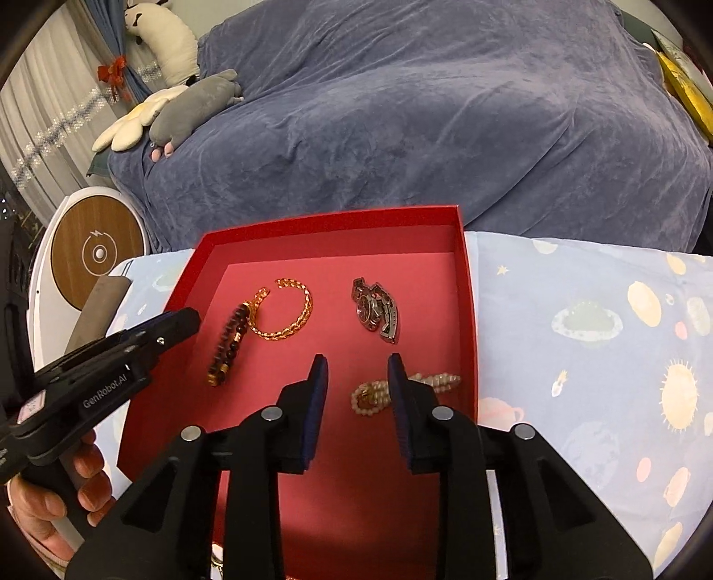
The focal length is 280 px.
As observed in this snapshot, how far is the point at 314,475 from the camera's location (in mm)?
147

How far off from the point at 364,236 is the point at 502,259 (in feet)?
0.379

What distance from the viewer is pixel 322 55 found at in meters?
0.705

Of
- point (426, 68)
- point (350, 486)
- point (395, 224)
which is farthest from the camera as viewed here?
point (426, 68)

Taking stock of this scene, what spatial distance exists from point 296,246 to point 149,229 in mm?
1051

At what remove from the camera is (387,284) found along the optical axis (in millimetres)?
217

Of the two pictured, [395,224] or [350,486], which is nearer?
[350,486]

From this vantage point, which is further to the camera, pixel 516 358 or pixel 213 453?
pixel 516 358

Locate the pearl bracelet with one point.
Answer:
[439, 380]

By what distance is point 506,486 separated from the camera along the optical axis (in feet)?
0.185

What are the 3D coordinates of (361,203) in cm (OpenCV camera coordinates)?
(1.3, -21.8, 66.7)

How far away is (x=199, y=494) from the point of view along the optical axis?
0.047 metres

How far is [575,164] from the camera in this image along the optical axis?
434mm

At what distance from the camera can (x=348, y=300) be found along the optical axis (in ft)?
0.715

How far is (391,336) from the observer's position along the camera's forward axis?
18.1 cm

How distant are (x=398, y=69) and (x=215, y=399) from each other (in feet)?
2.777

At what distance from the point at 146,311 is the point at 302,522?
1.025ft

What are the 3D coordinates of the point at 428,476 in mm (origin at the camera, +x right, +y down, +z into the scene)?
(42, 110, 132)
